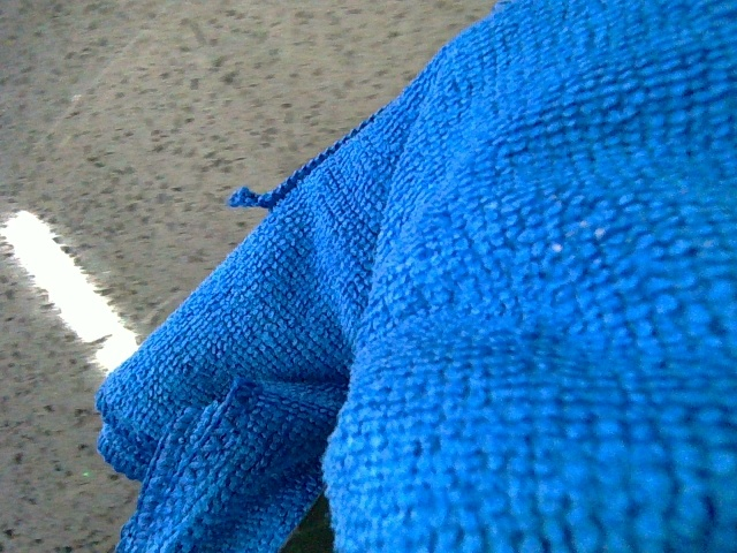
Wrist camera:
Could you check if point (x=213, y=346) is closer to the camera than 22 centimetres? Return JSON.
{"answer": true}
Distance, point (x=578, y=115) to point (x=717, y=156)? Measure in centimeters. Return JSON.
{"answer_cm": 1.9}
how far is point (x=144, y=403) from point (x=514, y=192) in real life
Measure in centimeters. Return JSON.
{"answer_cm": 8.5}
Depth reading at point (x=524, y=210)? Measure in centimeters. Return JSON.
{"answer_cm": 6.0}
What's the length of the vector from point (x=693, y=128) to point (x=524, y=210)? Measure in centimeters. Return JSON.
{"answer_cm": 2.6}
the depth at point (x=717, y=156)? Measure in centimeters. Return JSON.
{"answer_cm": 6.0}
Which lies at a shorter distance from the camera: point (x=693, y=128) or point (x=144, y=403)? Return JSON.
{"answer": "point (x=693, y=128)"}
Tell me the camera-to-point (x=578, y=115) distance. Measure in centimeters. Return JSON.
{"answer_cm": 6.2}
